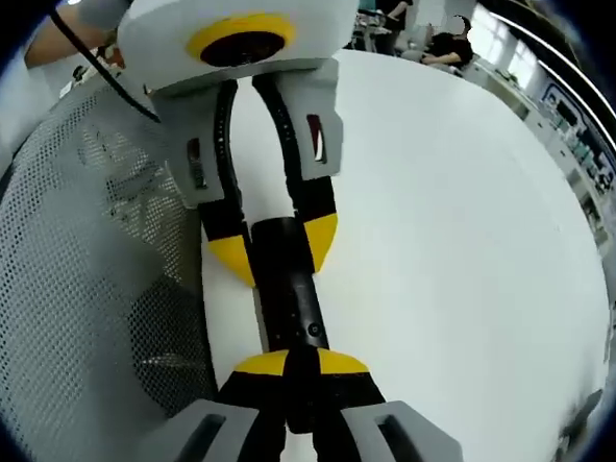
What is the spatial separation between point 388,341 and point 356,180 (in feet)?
0.488

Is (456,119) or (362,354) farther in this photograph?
(456,119)

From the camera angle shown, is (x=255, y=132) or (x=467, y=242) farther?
(x=255, y=132)

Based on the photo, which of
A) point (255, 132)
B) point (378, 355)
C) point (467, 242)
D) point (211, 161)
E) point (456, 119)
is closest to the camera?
point (211, 161)

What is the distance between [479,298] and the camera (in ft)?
0.510

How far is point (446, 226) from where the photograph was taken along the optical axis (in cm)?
19.2

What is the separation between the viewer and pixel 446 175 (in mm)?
231

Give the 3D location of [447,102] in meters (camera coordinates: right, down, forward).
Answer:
(0.321, -0.298, 0.367)

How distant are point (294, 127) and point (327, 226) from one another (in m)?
0.064

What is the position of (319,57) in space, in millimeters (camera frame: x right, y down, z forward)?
(6, -73, 72)

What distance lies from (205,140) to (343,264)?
0.129m

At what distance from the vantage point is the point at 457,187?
0.731ft

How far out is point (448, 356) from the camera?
131 mm

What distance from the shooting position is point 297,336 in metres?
0.134

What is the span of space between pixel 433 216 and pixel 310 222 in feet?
0.458

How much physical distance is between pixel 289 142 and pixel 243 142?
0.149 metres

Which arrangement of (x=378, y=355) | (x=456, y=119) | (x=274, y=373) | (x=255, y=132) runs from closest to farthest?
(x=274, y=373), (x=378, y=355), (x=255, y=132), (x=456, y=119)

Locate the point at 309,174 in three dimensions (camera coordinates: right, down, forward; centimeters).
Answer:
(0.1, -3.1, 11.9)

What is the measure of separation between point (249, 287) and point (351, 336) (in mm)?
82

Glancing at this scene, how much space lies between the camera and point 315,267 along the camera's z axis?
15.7 centimetres

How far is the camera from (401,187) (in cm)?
21.2

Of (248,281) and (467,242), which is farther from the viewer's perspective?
(467,242)

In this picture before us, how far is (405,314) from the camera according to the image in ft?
0.490
